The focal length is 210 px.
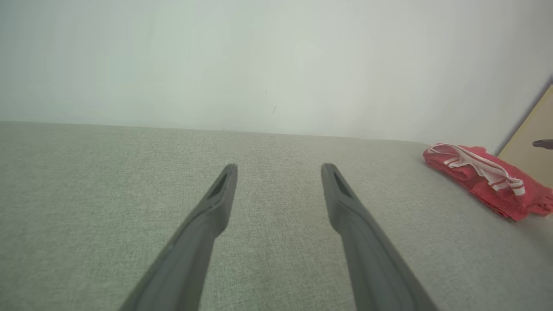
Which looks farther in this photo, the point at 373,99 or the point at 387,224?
the point at 373,99

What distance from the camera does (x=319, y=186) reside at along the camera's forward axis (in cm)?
25.1

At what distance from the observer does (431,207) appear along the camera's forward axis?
26.7cm

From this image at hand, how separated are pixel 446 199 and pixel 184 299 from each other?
362mm

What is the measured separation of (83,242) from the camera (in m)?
0.138

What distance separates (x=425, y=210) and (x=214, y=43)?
459mm

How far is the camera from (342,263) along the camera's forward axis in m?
0.170

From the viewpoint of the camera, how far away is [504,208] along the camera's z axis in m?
0.298

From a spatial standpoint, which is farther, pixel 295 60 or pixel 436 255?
pixel 295 60

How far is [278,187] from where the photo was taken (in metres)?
0.233

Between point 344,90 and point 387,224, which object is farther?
point 344,90

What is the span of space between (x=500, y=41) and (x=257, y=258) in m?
1.024

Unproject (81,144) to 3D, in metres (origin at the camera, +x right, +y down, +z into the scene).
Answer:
(-0.232, -0.024, 0.236)

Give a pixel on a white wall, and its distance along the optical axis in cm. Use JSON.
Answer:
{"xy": [259, 65], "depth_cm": 45.8}

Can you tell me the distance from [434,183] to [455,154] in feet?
0.251

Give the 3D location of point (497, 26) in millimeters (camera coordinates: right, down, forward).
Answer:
(697, -436, 605)

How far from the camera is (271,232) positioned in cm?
18.0

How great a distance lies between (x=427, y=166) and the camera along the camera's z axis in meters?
0.388
